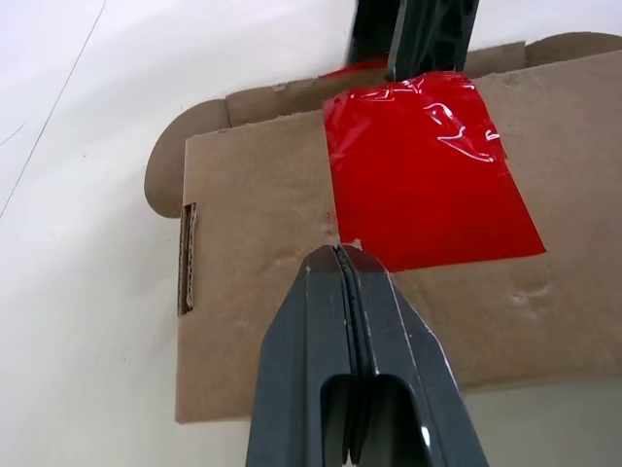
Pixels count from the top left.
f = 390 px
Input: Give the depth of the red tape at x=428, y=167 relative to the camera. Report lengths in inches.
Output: 4.3 inches
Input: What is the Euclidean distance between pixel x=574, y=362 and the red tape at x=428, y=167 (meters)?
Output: 0.059 meters
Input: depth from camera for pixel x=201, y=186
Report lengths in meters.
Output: 0.126 meters
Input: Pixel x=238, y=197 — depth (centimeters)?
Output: 12.1 centimeters
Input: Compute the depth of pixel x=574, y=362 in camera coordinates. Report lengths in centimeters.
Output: 8.1 centimeters
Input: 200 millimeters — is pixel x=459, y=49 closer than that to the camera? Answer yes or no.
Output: Yes
